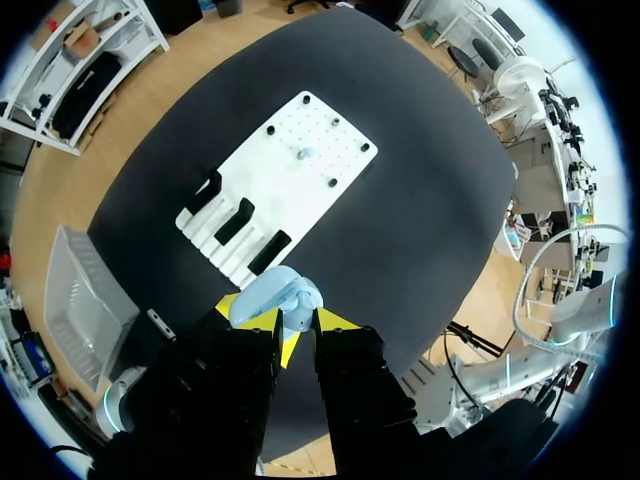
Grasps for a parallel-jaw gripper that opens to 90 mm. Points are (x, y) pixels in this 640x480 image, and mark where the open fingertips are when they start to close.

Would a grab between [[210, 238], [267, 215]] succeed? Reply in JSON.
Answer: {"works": true}

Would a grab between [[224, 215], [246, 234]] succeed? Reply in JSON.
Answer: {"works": true}

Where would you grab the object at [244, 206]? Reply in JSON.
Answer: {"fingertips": [[226, 212], [248, 233]]}

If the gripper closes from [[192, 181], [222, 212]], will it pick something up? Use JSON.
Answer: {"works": true}

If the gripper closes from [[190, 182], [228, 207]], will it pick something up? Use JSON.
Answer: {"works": true}

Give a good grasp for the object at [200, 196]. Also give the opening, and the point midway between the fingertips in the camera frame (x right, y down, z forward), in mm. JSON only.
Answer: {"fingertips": [[198, 185], [218, 204]], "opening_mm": 43, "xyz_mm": [-137, -54, 271]}

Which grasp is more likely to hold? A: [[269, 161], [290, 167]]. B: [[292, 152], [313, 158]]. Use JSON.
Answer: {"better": "B", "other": "misses"}

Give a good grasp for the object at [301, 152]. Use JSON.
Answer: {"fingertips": [[293, 148], [314, 158]]}

